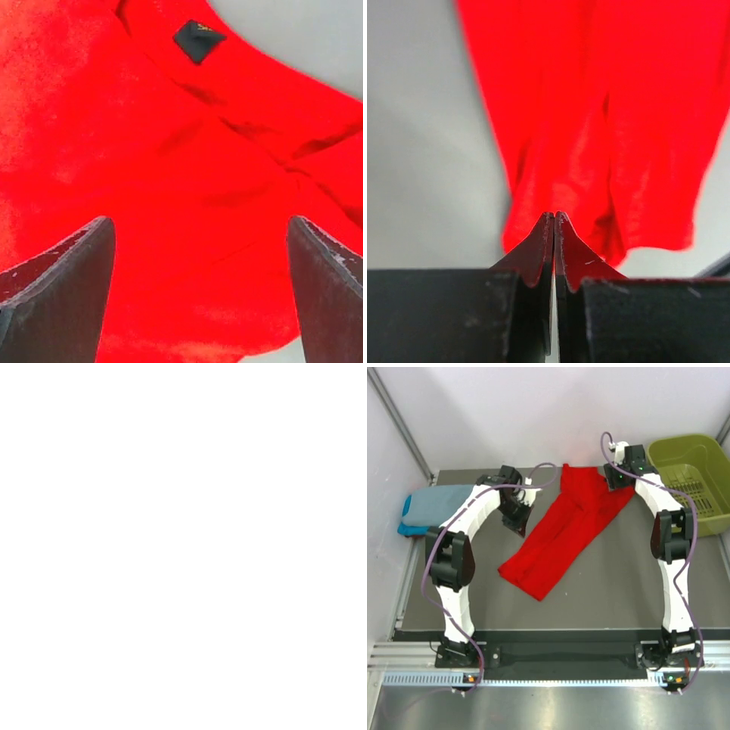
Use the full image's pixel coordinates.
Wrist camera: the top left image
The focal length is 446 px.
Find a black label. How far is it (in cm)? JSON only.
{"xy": [197, 40], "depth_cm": 19.6}
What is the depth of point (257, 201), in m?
0.201
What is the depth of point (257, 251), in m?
0.202
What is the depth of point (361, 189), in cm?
20.1
